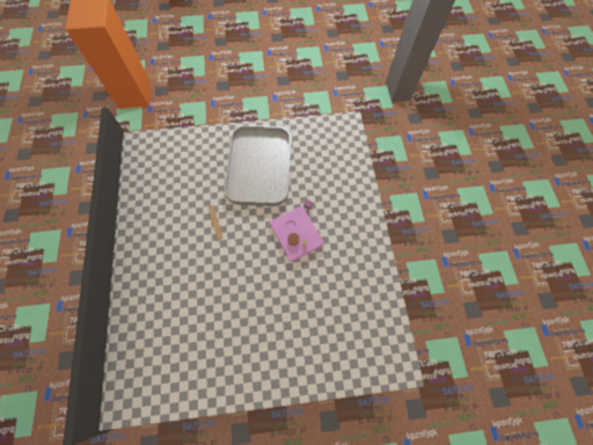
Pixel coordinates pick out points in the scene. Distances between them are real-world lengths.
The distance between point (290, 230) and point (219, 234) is 23 cm.
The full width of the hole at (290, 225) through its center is 4 cm.
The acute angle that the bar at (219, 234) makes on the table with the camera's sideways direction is 70°.
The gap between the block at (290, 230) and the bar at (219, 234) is 16 cm.
